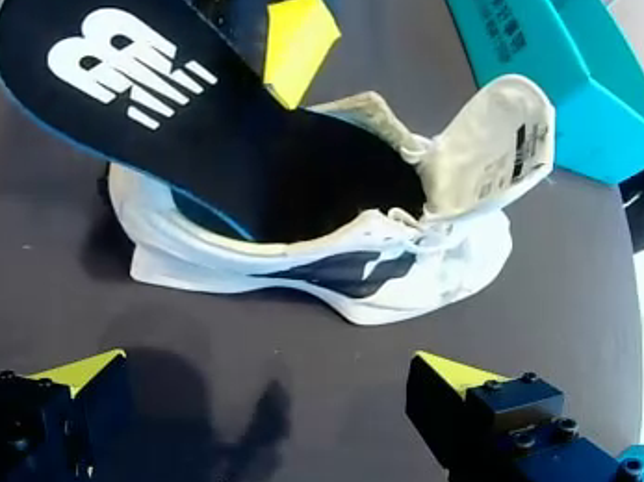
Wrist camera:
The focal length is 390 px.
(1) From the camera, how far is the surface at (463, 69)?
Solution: 41.8 cm
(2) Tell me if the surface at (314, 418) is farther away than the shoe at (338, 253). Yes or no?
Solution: yes
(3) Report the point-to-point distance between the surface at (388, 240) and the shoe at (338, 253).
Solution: 2.6 cm
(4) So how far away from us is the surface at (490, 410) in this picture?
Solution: 6.9 cm
